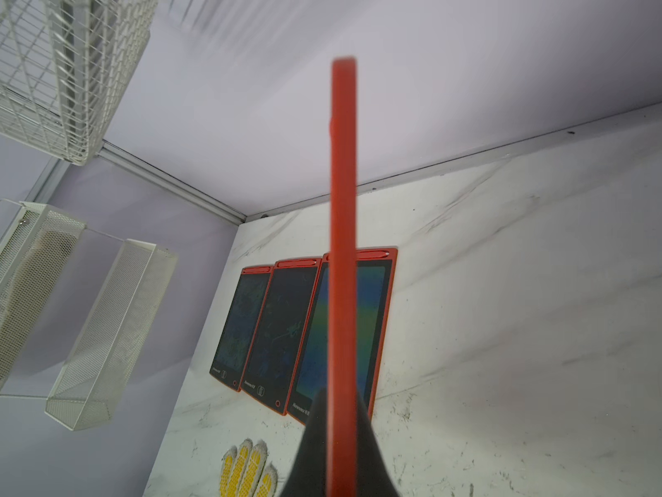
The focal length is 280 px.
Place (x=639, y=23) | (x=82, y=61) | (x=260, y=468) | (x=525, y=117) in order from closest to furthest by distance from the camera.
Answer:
(x=82, y=61) < (x=639, y=23) < (x=525, y=117) < (x=260, y=468)

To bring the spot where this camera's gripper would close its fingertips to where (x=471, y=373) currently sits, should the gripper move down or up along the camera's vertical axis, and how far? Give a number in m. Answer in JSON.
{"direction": "down", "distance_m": 0.057}

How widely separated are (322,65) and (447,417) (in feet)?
1.16

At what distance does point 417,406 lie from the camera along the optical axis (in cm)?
27.8

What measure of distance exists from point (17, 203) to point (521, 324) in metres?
0.85

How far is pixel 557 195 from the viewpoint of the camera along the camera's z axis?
0.832 feet

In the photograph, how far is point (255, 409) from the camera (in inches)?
18.01

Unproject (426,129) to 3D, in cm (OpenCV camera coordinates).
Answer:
(11.7, -13.6, 33.7)

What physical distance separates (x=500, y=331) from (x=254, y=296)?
1.519 feet

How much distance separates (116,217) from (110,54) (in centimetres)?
60.1

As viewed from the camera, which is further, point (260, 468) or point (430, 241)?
point (260, 468)

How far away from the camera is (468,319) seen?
0.893ft

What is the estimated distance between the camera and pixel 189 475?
529 millimetres

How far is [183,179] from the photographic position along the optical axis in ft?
2.35

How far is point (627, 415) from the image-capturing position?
181 mm

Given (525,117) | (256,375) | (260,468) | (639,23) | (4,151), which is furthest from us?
(4,151)

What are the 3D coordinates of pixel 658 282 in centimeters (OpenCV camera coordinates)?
(22.8, 2.2, 19.1)

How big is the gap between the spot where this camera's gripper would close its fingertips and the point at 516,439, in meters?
0.21

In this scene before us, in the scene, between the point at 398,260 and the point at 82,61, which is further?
the point at 398,260

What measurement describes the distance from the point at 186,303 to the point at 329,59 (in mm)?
685

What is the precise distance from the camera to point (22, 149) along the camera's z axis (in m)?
0.56

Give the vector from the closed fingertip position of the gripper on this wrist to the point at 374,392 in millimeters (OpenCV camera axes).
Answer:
(47, 102, 219)

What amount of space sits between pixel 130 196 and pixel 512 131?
78.7 cm

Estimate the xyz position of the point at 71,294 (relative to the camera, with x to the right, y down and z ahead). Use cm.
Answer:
(-55.4, 9.1, 60.2)

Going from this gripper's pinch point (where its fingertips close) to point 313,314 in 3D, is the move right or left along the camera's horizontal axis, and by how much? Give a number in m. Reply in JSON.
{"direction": "left", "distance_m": 0.028}

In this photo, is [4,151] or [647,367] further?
[4,151]

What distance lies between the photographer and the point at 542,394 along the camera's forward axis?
0.705 feet
